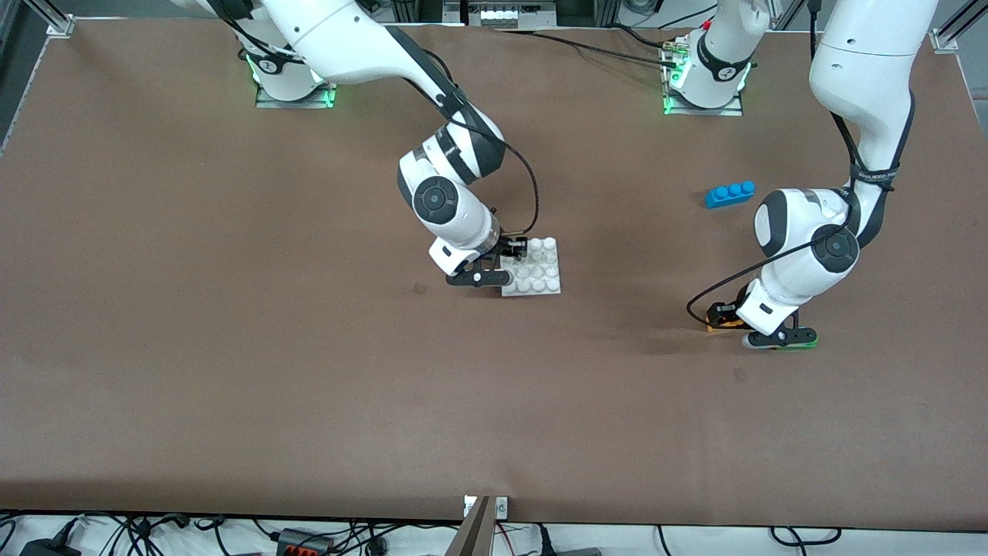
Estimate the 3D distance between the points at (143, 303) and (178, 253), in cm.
12.8
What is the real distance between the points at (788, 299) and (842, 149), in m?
0.661
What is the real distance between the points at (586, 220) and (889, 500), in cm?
80.8
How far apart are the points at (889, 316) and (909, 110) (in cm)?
59.5
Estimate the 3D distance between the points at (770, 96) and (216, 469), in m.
1.524
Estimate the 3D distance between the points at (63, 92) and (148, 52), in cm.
22.8
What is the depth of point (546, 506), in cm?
96.6
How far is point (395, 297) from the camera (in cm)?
110.4
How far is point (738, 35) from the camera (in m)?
1.058
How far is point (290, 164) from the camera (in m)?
1.210
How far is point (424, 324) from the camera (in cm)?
108.3
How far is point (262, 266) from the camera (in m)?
1.128
